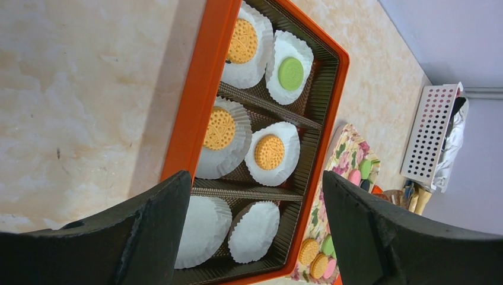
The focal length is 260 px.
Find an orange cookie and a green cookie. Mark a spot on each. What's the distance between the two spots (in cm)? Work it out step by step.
Orange cookie: at (309, 249), depth: about 46.0 cm
Green cookie: at (290, 71), depth: about 35.4 cm
Gap in the image plane: about 29.4 cm
Depth gap = 46.0 - 35.4 = 10.6 cm
Total distance = sqrt(gap in the image plane^2 + depth gap^2) = sqrt(29.4^2 + 10.6^2) = 31.3 cm
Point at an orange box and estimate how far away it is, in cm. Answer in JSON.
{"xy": [289, 19], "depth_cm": 29.4}
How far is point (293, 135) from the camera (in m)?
0.378
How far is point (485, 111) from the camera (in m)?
0.780
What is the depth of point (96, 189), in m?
0.231
